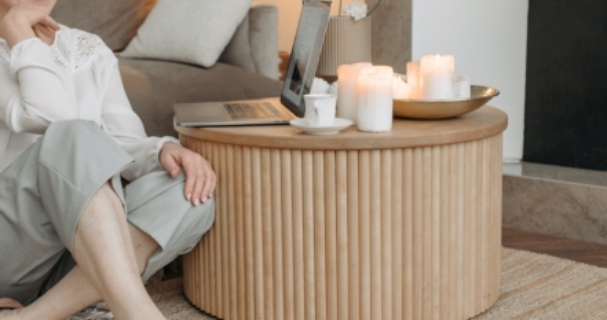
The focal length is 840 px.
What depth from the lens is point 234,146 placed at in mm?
1601

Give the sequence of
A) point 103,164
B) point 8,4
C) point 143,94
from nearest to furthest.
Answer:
point 103,164 → point 8,4 → point 143,94

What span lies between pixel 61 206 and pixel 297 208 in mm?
427

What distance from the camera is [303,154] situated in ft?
5.06

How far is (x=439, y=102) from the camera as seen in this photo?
168 cm

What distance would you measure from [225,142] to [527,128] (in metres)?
1.61

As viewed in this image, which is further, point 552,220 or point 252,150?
point 552,220

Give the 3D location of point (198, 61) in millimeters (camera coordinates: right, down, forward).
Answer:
(-331, -313, 2646)

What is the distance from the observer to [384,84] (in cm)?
157

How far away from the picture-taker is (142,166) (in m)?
1.69

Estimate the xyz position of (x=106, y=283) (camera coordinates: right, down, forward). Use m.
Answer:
(-0.32, 0.20, 1.38)

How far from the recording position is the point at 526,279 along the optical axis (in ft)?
6.58

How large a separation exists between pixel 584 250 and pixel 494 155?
820mm

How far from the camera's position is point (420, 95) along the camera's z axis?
1.76 metres

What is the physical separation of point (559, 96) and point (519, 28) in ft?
0.87

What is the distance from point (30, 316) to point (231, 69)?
1.31 metres

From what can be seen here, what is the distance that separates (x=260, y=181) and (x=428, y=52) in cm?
135

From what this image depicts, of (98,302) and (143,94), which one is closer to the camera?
(98,302)

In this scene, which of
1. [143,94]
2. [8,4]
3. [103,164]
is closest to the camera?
[103,164]

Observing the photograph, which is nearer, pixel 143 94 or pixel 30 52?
pixel 30 52

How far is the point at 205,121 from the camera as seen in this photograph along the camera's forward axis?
5.58 ft

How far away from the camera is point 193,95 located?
2.49 m

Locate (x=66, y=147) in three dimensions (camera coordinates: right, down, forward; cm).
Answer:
(-40, -2, 142)
